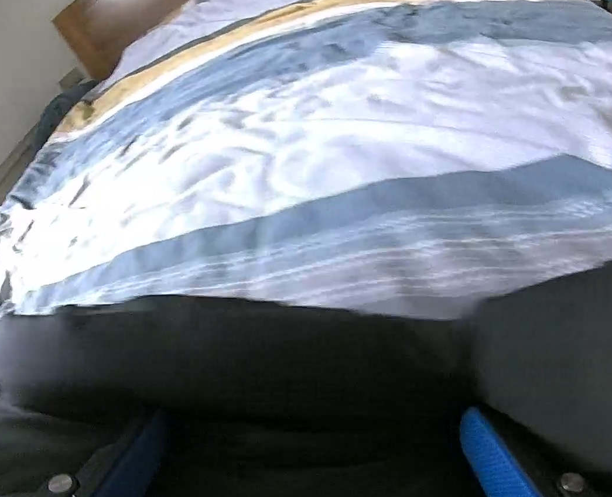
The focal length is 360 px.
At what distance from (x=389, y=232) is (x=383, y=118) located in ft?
0.516

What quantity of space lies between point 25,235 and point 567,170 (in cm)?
90.1

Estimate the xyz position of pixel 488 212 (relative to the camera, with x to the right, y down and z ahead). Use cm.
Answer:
(12.6, -2.9, 22.9)

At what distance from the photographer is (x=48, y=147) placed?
943 millimetres

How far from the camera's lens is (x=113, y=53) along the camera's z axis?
1254 millimetres

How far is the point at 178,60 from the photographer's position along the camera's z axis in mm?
910

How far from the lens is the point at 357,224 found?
0.874ft

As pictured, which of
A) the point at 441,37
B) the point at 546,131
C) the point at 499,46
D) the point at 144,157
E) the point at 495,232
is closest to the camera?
the point at 495,232

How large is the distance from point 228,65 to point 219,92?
0.149 metres

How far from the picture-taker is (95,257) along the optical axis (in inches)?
15.61

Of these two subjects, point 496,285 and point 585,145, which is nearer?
point 496,285

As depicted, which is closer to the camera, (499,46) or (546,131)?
(546,131)

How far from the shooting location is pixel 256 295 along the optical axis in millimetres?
262

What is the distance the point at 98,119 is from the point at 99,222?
71.1cm

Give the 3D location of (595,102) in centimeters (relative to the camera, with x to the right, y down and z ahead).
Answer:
(29.6, -17.0, 26.3)

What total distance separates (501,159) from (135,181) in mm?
464

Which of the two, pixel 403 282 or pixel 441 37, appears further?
pixel 441 37

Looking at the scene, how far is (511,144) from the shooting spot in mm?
259

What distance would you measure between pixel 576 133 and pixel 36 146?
185.4cm

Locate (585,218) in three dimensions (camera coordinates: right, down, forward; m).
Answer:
(0.190, -0.029, 0.192)

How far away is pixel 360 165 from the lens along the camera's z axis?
0.311m

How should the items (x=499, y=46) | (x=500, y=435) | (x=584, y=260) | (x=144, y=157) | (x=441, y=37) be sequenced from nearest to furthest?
(x=500, y=435)
(x=584, y=260)
(x=499, y=46)
(x=441, y=37)
(x=144, y=157)

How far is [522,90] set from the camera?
0.304 meters
